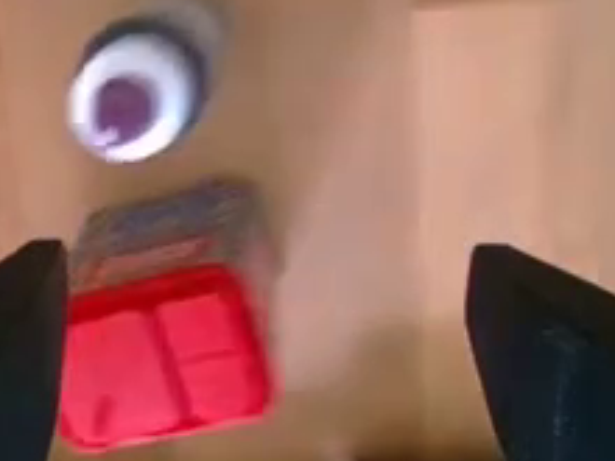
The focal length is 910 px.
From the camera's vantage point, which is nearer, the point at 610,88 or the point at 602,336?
the point at 602,336

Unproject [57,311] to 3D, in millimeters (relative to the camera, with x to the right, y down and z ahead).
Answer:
(-27, 9, 98)

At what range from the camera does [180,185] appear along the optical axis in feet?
1.051

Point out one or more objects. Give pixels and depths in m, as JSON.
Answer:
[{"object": "tabletop", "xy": [529, 76], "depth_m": 0.306}]

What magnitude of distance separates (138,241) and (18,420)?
0.657 feet

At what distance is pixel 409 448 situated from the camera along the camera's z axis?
36.1 cm

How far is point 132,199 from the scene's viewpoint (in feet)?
1.058

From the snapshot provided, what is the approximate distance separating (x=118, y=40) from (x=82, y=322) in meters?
0.082

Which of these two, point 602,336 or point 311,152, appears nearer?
point 602,336

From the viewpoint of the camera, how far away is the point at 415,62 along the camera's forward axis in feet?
0.996

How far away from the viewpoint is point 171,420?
26.1 cm

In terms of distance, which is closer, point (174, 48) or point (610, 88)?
point (174, 48)

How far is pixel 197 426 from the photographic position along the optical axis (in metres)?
0.262

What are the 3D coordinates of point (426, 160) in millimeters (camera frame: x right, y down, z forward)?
(39, -24, 317)

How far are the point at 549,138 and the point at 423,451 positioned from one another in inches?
5.06

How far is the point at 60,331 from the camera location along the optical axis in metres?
0.101

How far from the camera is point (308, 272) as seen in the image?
333 millimetres

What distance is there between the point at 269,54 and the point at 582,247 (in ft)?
0.416
